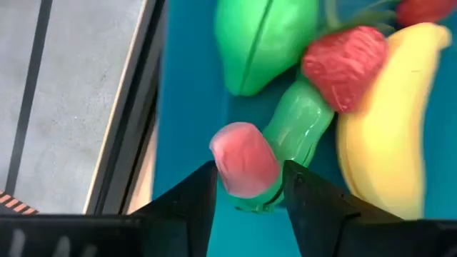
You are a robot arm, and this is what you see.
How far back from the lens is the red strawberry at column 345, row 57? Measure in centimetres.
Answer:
I'd say 8.6 cm.
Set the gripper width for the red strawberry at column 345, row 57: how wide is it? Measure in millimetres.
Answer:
It's about 28 mm across.
